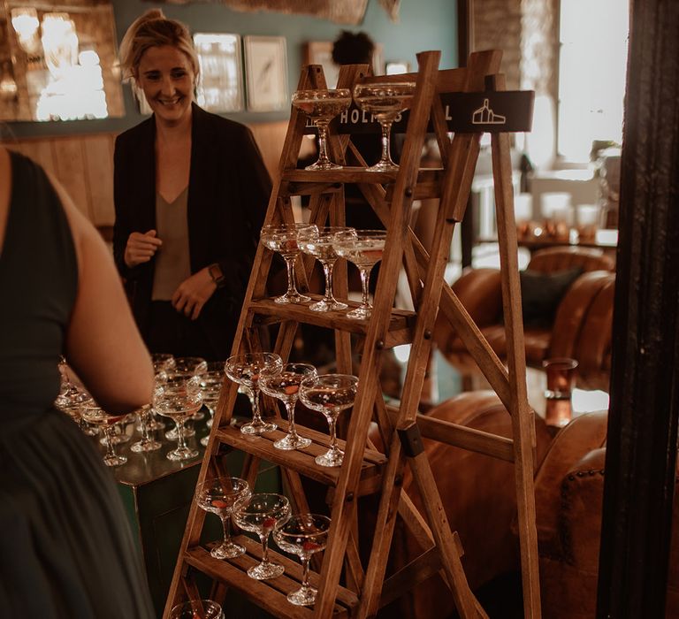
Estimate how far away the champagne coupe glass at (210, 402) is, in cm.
228.9
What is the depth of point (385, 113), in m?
1.662
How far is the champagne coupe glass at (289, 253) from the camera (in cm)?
175.7
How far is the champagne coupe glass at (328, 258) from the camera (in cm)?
172.2
